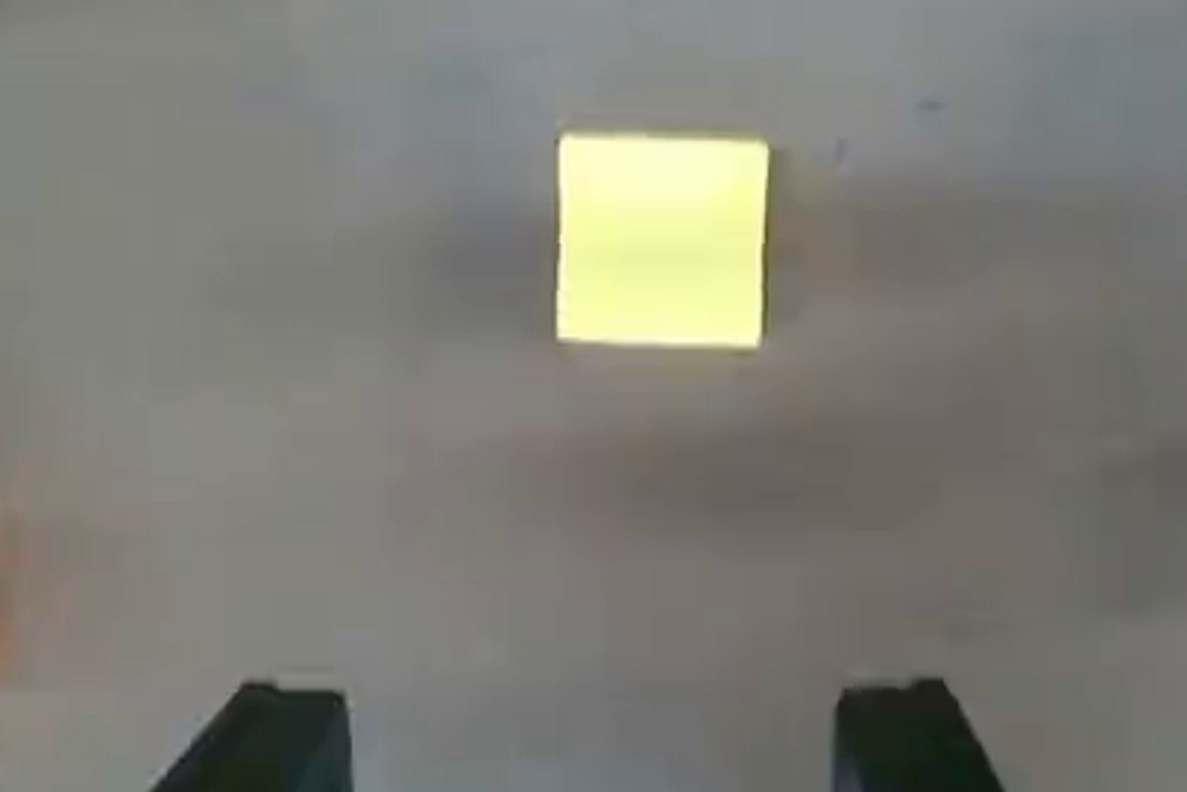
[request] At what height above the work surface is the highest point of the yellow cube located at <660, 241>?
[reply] 6.2 cm.
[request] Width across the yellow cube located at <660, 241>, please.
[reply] 6.1 cm.
